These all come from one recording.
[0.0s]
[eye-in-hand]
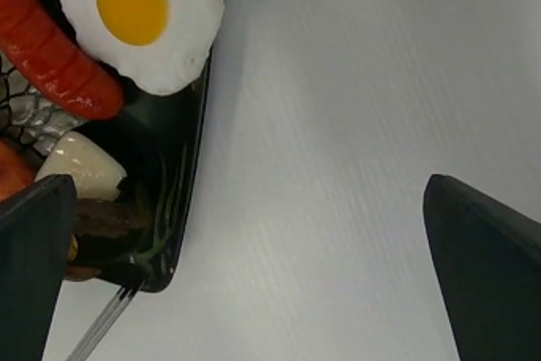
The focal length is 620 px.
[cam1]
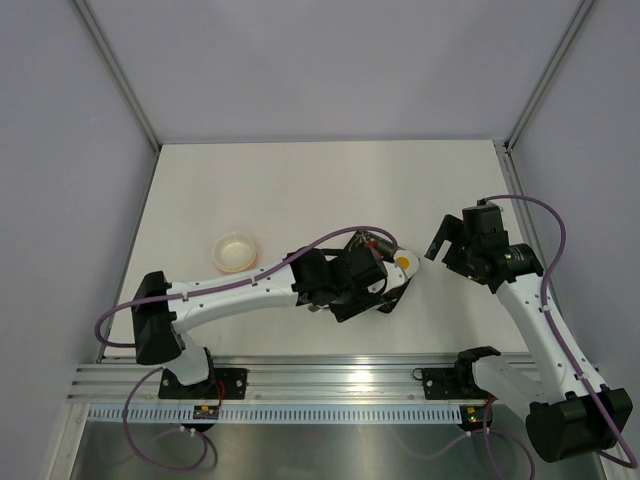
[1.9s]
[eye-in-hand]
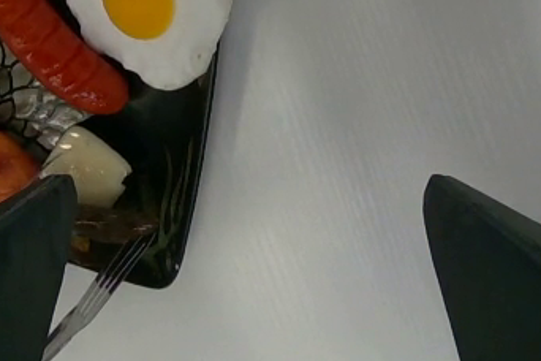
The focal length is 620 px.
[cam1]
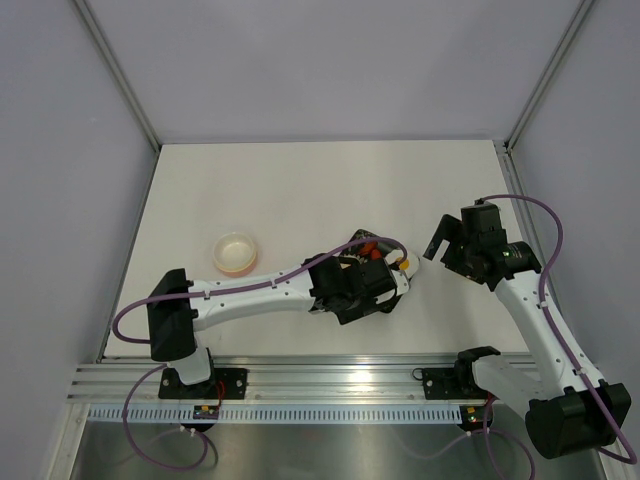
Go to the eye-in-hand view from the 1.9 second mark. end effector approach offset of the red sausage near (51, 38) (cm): 13
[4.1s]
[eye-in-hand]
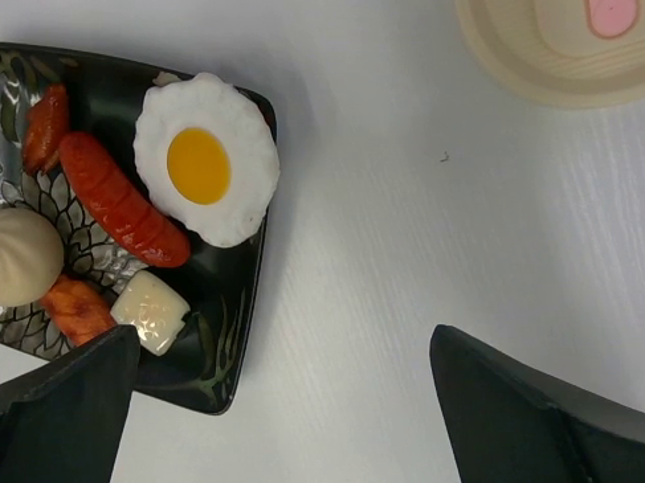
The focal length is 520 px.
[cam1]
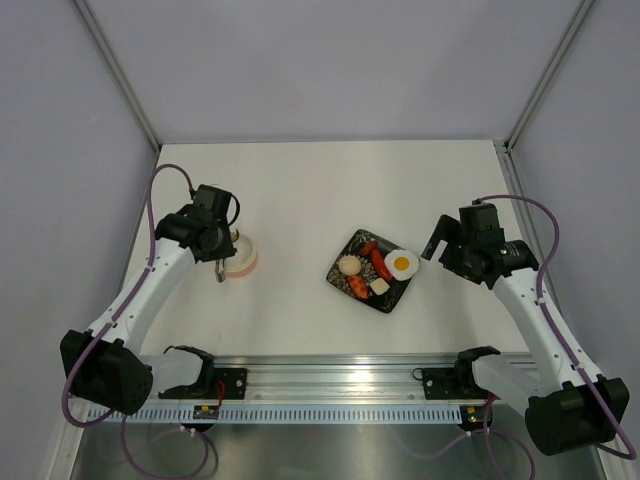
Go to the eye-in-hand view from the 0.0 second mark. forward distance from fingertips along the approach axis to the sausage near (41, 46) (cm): 13
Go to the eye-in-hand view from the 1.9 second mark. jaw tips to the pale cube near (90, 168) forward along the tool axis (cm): 9
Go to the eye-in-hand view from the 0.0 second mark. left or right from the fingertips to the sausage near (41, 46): left
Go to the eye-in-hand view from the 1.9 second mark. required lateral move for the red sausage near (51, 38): left
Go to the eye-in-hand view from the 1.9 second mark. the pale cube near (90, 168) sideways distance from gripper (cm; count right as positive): -8
